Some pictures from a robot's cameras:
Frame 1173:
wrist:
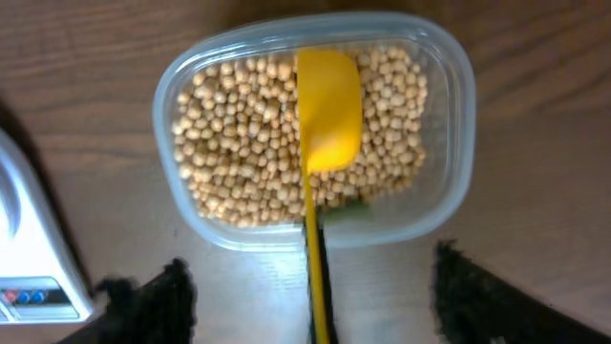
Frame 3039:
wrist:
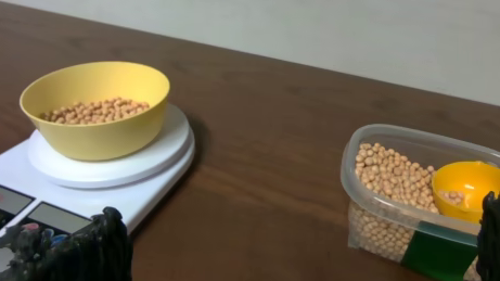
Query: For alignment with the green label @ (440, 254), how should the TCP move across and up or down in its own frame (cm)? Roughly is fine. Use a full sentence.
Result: Aligning the claw with the green label @ (440, 254) in the gripper's frame takes 11 cm to the right and 13 cm down.
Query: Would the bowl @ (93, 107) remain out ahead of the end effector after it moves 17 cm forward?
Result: Yes
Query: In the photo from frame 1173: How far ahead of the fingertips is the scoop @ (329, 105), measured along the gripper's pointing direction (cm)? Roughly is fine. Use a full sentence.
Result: The fingertips would draw even with the scoop @ (329, 105) after a forward move of 8 cm.
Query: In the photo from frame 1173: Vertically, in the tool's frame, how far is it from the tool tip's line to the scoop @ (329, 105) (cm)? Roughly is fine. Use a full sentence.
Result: The gripper's vertical error to the scoop @ (329, 105), expressed in its own frame, is 4 cm up.
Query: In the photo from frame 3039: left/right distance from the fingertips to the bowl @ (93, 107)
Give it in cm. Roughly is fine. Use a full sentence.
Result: Relative to the jaws, the side-to-side position of the bowl @ (93, 107) is 20 cm to the left.
